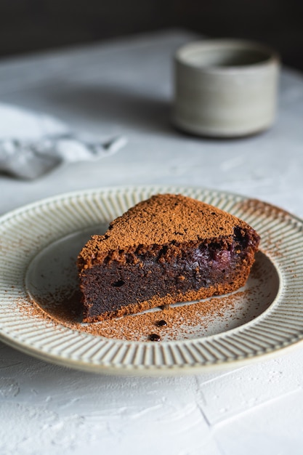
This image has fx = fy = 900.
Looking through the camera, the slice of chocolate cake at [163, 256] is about 19.9 in away.
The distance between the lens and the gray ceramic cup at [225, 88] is 27.9 in.
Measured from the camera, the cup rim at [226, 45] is 30.7 in away.
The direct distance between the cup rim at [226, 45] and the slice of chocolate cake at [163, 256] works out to 13.0 in.
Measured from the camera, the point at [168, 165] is 27.5 in away.
